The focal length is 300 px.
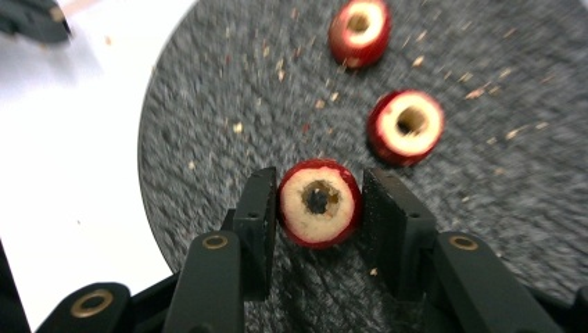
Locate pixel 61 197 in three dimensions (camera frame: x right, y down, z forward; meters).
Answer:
(-0.138, 0.019, 0.179)

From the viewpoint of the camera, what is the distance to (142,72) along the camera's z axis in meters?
0.18

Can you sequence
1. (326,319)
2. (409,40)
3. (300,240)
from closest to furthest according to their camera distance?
(300,240)
(326,319)
(409,40)

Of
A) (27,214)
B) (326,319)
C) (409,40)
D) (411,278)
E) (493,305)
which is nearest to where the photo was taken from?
(493,305)

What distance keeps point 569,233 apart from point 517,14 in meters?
0.09

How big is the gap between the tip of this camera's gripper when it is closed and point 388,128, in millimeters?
38

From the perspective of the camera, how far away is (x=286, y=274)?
0.439ft

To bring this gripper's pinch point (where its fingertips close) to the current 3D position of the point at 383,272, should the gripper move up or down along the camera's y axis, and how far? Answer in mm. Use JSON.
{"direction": "down", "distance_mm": 23}

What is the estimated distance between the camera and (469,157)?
0.13 m

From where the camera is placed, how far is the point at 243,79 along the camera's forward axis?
0.515 feet

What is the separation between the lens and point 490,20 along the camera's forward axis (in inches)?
5.31

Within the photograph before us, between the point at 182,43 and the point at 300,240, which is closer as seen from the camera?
the point at 300,240

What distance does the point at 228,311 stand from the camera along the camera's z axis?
0.05 meters

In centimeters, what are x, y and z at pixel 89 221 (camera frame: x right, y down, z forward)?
(-11.8, 3.2, 17.3)

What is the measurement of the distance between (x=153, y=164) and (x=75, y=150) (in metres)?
0.07

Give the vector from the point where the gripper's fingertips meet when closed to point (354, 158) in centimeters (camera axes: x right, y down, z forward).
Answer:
(2.0, -1.0, 3.0)

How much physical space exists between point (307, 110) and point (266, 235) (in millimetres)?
88

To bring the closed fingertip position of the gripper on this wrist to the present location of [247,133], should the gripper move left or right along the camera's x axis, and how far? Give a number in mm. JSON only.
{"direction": "left", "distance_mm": 32}

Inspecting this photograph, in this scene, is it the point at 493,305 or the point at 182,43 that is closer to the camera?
the point at 493,305

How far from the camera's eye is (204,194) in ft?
0.48

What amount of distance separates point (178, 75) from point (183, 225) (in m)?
0.08

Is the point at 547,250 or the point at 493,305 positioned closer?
the point at 493,305

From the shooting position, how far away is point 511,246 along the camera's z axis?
0.12 m

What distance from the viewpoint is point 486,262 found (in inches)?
2.30

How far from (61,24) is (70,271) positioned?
133 mm

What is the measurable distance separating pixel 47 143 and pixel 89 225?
0.06m

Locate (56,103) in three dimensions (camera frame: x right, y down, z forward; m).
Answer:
(-0.152, -0.040, 0.192)
